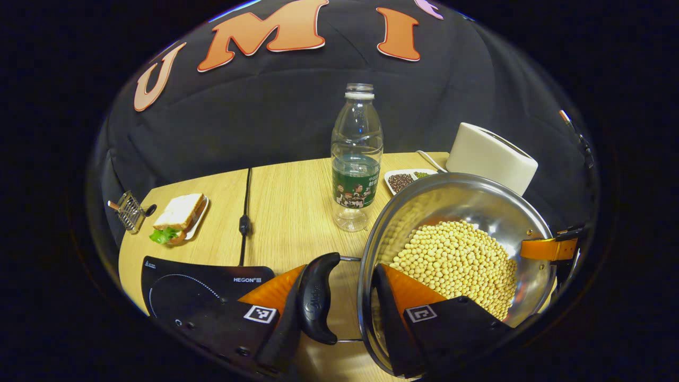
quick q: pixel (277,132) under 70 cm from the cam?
Yep
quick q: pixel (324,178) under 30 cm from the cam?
Nope
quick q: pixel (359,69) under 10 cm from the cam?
Nope
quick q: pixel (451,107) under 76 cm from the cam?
Yep
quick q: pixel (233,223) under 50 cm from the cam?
Yep
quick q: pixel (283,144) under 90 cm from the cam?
Yep
